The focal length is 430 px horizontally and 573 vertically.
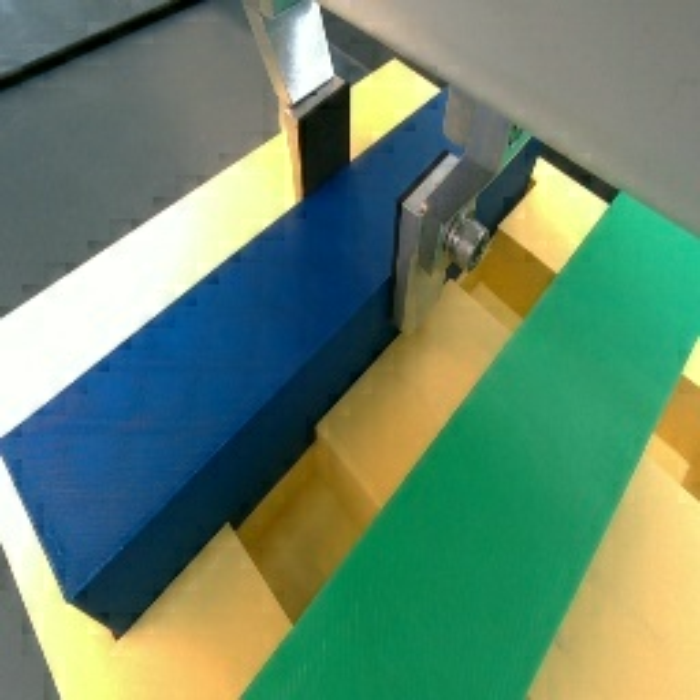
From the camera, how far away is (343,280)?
122 mm

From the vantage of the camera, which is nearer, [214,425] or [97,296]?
[214,425]

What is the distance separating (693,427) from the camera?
0.152 meters

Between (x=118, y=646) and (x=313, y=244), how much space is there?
0.095 meters

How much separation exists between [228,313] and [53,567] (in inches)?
2.27

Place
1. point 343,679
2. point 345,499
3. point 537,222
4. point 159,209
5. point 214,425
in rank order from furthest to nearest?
point 159,209 > point 537,222 > point 345,499 > point 214,425 > point 343,679

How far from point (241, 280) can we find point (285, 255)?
14mm

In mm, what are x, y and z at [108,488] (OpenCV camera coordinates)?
(-51, 22, 91)

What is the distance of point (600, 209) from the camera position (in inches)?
7.29

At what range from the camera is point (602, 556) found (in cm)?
11.7

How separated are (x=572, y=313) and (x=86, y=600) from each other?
13.1cm

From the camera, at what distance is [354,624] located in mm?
83

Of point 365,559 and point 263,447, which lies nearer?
point 365,559

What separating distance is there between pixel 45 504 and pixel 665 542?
15.8 cm

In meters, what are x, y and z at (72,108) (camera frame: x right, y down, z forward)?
(-0.189, -0.127, 0.296)

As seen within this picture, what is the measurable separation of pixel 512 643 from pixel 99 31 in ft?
1.327

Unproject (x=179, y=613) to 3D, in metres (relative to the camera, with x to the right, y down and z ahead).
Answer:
(-0.041, 0.050, 0.107)

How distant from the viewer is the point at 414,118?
0.163m

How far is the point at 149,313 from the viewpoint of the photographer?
0.493ft

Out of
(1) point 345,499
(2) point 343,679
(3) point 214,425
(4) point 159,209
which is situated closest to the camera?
(2) point 343,679

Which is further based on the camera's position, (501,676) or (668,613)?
(668,613)

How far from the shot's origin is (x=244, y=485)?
4.46 inches

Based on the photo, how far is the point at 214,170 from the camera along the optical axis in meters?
0.271
